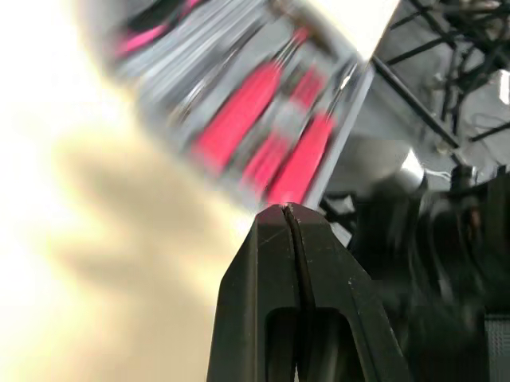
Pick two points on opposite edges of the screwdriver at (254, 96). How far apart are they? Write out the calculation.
Real size ≈ 2.1 cm
Endpoints: (241, 86), (266, 105)
Size in pixels = √((266 - 241)² + (105 - 86)²) = 31 px
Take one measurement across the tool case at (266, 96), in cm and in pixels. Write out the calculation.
Real size ≈ 14.7 cm
Endpoints: (171, 29), (341, 149)
Size in pixels = √((341 - 171)² + (149 - 29)²) = 208 px
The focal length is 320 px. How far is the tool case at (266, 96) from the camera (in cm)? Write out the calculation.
Depth = focal length · real size / size in pixels = 320 · 14.7 / 208 = 22.6 cm
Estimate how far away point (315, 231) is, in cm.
7.3
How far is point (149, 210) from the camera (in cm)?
16.3
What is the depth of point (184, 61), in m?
0.20
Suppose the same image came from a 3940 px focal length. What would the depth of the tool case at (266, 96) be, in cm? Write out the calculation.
Depth = focal length · real size / size in pixels = 3940 · 14.7 / 208 = 278.5 cm
